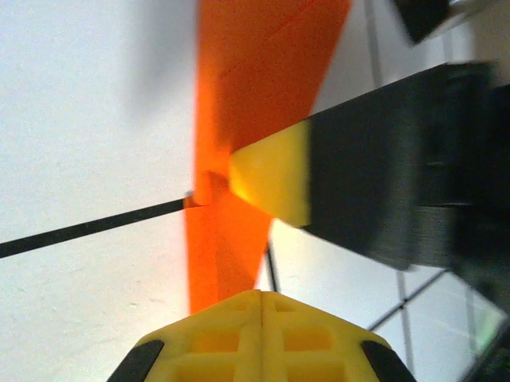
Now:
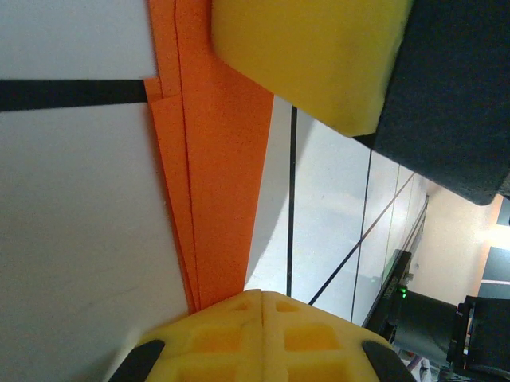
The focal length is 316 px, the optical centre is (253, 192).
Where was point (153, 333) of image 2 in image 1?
on the gripper
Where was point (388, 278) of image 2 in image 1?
[491, 345]
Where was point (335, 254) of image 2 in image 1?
[356, 317]
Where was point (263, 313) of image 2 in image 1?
on the gripper
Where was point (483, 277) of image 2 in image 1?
out of view
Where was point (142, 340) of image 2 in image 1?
on the gripper
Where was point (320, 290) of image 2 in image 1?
hidden
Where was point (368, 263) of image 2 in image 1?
[430, 329]
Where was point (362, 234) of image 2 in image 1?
[406, 297]
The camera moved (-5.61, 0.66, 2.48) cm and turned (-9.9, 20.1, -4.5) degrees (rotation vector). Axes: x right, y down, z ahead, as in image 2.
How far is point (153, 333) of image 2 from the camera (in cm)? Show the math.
Match in image 1: it moves with the camera, so can't triangulate
Depth: about 6.8 cm
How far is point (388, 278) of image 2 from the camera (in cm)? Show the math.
Match in image 1: (491, 345)
Lens distortion: small
Corrected for the turn = (491, 345) rotated by (9.9, -20.1, 4.5) degrees = (333, 274)
Shift in x = 333 - 388 = -55 px
Pixels from centre = 333 - 253 = 80 px
Depth = (focal length * move right - pixels from centre * move ahead) / shift = (316 * (-5.61) - 80 * 2.48) / (-55) = (-1772.76 - 198.4) / (-55) = -1971.16 / (-55) = 35.8 cm
